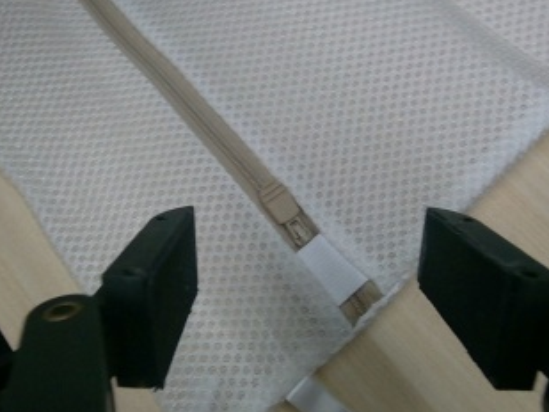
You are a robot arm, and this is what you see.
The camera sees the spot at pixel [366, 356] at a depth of 0.140 meters.
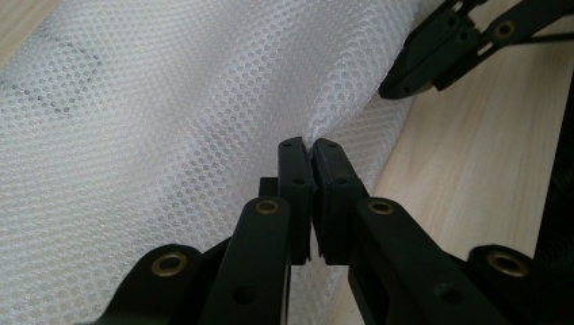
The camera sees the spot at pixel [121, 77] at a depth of 0.153 meters.
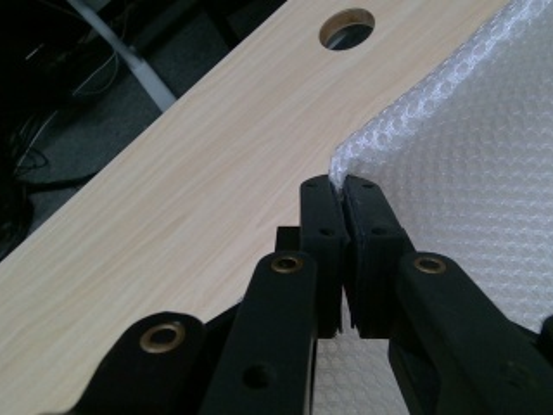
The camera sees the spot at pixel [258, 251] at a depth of 0.263 meters.
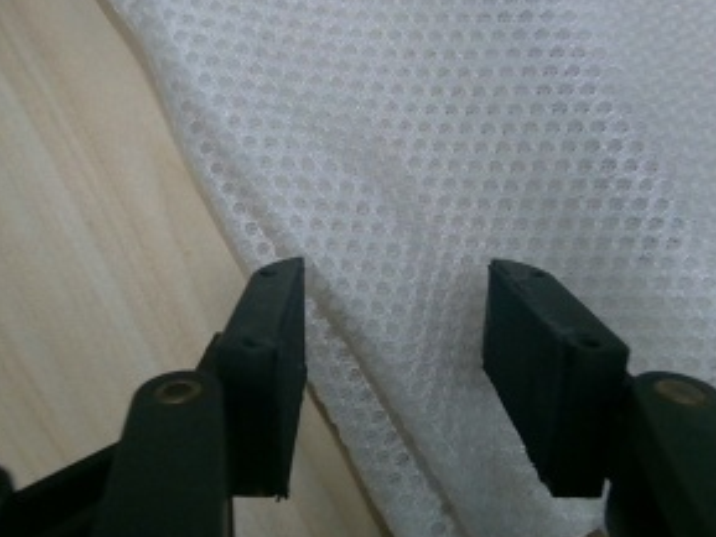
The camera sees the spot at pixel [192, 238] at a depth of 0.121 meters.
